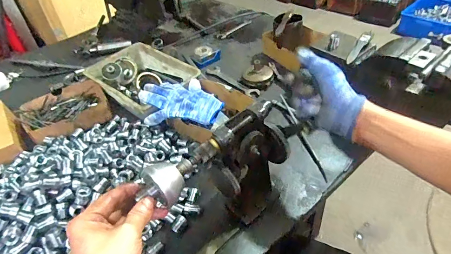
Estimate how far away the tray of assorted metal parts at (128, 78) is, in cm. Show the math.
Edge pixels: (82, 71), (200, 73)
True size ~ 28.1 cm
Apparent size = sqrt((200 - 82)**2 + (73 - 71)**2) = 118 px
Focal length ~ 300 px
Depth = focal length * true size / apparent size = 300 * 28.1 / 118 = 71.4 cm
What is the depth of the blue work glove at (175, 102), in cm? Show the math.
Edge pixels: (141, 102), (222, 102)
True size ~ 17.0 cm
Apparent size = 222 - 141 = 81 px
Depth = focal length * true size / apparent size = 300 * 17.0 / 81 = 63.0 cm
